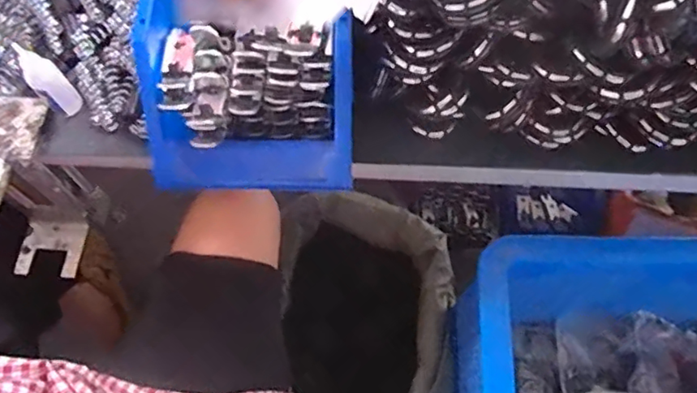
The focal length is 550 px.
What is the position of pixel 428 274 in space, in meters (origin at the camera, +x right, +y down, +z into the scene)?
(0.103, 0.100, 0.708)

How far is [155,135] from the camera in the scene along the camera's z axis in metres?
0.402

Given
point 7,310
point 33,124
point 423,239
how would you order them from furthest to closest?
point 423,239
point 7,310
point 33,124

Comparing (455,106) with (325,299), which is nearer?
(455,106)

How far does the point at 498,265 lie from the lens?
19.19 inches

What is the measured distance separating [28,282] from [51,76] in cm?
25.0

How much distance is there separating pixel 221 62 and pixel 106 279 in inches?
26.58

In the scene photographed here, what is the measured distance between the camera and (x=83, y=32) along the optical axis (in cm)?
47.3

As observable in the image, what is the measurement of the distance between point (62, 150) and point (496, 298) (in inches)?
15.63

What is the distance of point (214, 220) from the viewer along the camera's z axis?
20.97 inches

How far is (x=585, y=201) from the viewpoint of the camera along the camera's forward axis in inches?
36.82

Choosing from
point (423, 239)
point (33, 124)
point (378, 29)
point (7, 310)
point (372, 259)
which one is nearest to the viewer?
point (378, 29)

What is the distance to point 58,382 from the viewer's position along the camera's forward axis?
0.475 metres

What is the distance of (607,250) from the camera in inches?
18.99

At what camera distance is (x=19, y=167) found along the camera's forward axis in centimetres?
45.5

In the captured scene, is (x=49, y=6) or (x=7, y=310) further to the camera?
(x=7, y=310)

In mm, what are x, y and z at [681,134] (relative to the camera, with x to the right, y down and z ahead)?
(247, -46, 413)

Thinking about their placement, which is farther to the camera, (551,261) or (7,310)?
(7,310)

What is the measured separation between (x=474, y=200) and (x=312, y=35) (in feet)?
2.070

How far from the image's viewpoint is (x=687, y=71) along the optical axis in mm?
354

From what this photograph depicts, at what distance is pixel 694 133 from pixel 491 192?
1.738 ft

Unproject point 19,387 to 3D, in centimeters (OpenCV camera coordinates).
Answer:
(-28.4, 16.5, 46.9)

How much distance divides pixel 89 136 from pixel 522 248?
0.393 metres
